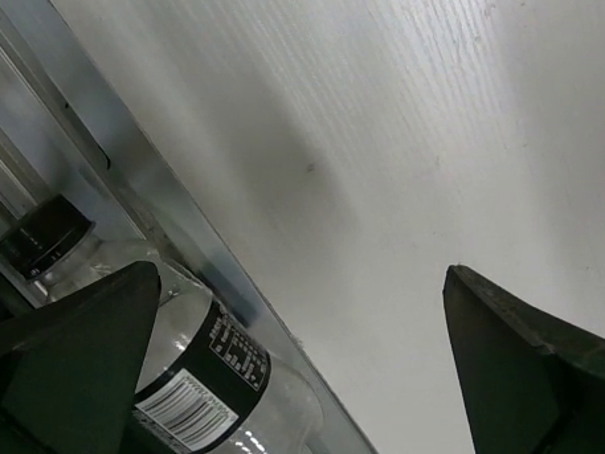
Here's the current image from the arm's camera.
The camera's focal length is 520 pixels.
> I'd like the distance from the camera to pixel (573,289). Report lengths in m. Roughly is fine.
The depth is 0.23 metres.
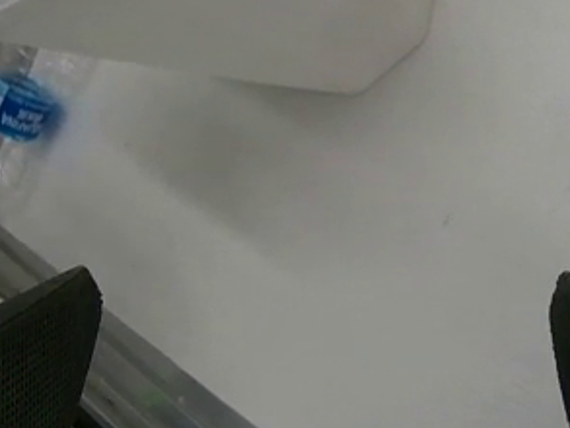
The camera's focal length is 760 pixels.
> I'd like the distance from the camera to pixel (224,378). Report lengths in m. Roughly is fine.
The depth is 0.59 metres.
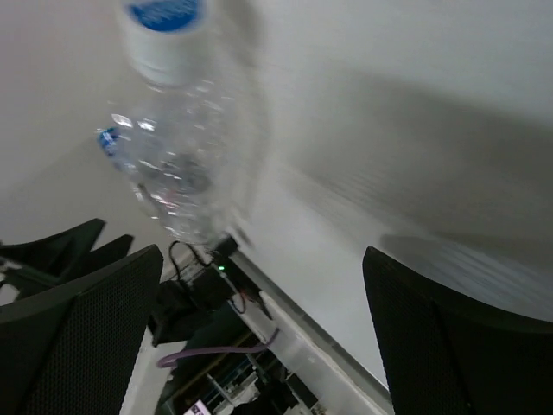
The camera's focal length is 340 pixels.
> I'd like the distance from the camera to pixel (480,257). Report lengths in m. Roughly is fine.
The depth is 0.11 metres.
